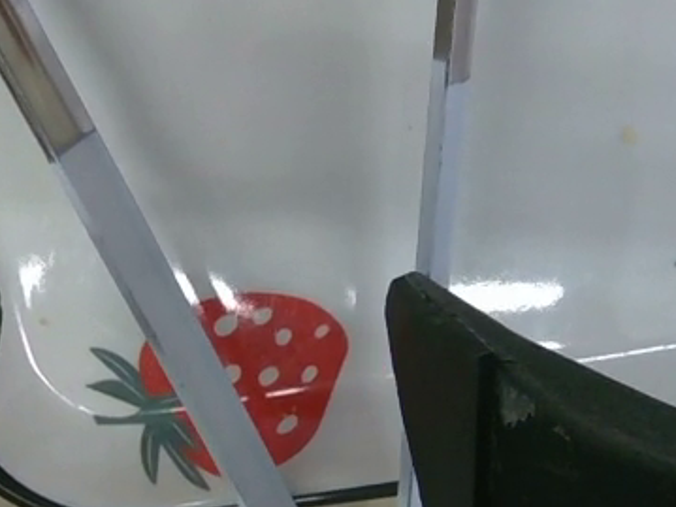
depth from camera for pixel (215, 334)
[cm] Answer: 19.8 cm
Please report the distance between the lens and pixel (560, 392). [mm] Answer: 96 mm
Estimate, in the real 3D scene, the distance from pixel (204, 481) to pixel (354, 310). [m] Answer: 0.056 m
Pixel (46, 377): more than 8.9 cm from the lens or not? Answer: Yes
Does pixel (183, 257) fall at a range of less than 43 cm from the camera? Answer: Yes
